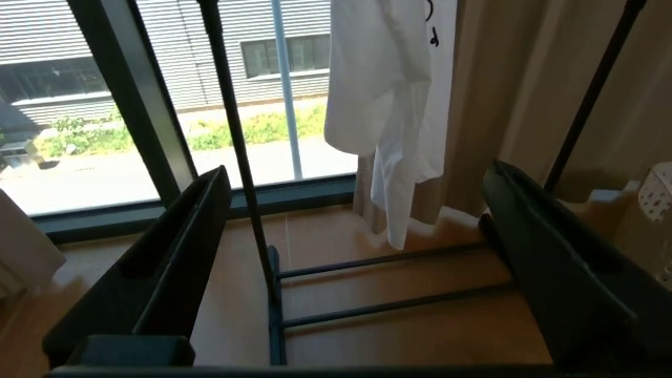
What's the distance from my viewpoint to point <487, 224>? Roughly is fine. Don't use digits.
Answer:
One hundred twenty-four centimetres
